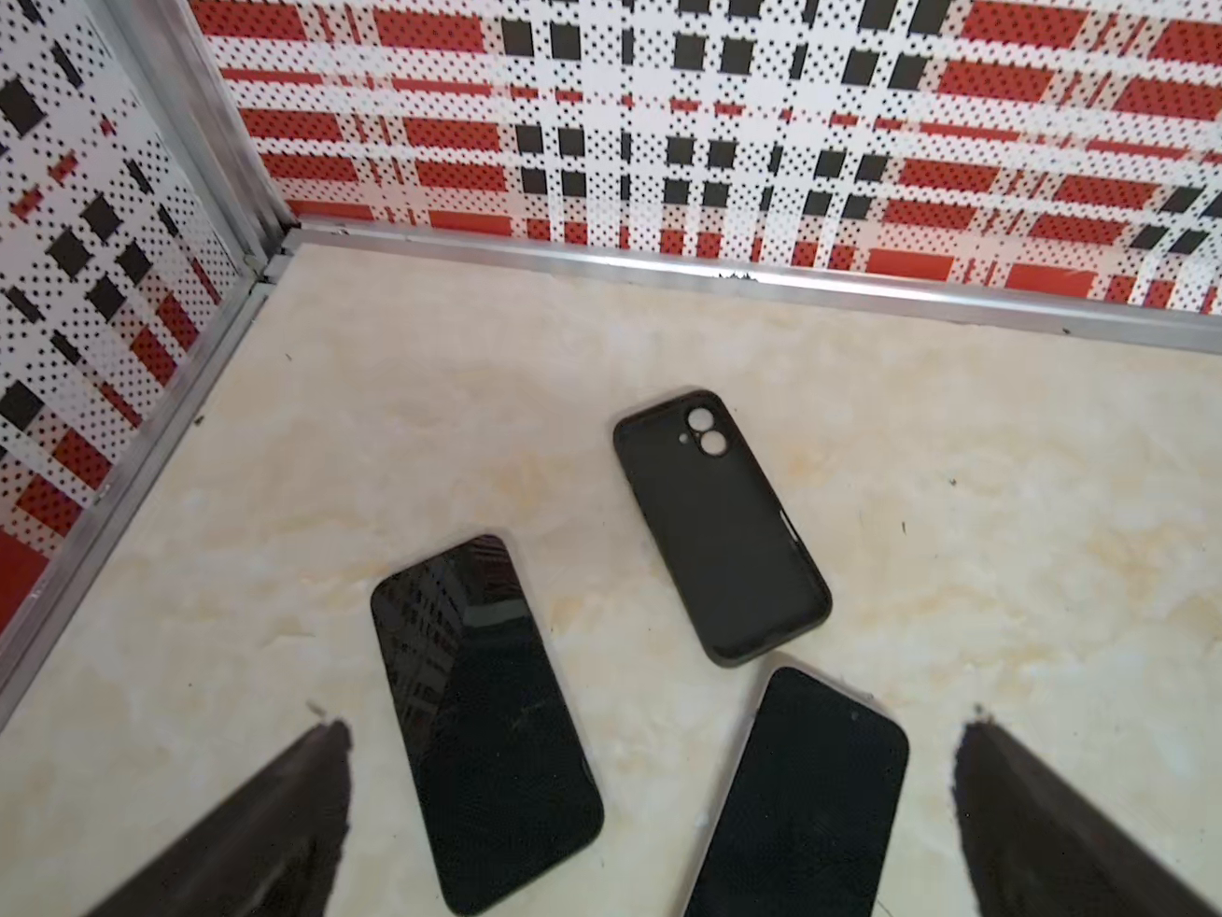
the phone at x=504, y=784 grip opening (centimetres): 7.3
